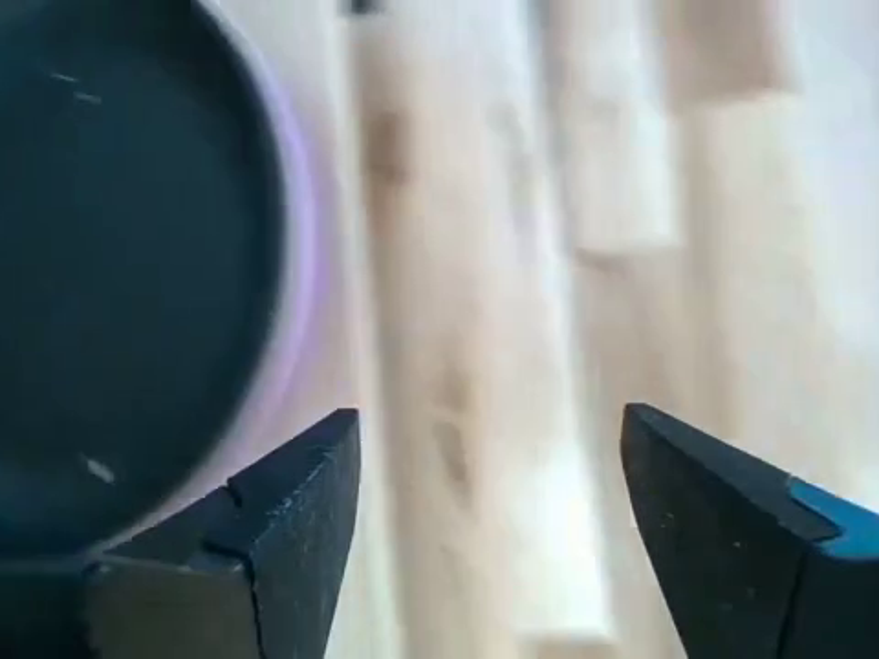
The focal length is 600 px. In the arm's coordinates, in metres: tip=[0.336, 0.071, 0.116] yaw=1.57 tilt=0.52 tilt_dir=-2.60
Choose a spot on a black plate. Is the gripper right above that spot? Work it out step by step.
Black plate: at (57, 275)
Where the gripper would land: (557, 407)
Gap right in the picture: about -0.167 m
Gap up in the picture: about 0.047 m
Picture right, in the arm's axes = (cos(yaw), sin(yaw)) = (cos(1.57), sin(1.57)) = (0.001, 1.000)
Picture up, in the arm's axes = (-sin(yaw), cos(yaw)) = (-1.000, 0.001)
Move = gap right * picture right + gap up * picture up = -0.167 * (0.001, 1.000) + 0.047 * (-1.000, 0.001) = (-0.047, -0.167) m
New position = tip + move = (0.336, 0.071) + (-0.047, -0.167) = (0.289, -0.096) m
Length of the move = sqrt((-0.047)^2 + (-0.167)^2) = 0.173 m
Lined up (within 0.02 m)? 0.173 >= 0.02, so no
